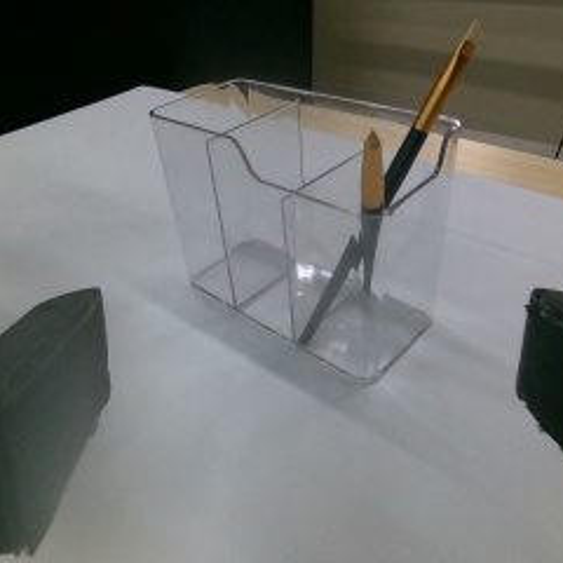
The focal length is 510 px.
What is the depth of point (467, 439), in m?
0.197
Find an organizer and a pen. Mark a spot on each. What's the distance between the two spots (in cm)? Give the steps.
Organizer: at (256, 139), depth ≈ 23.6 cm
Pen: at (425, 118), depth ≈ 19.5 cm
Gap in the image plane ≈ 6.6 cm
Depth gap = 23.6 - 19.5 = 4.1 cm
Distance = √(gap in the image plane² + depth gap²) = √(6.6² + 4.1²) = 7.8 cm
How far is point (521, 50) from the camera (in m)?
1.277
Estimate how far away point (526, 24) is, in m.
1.241
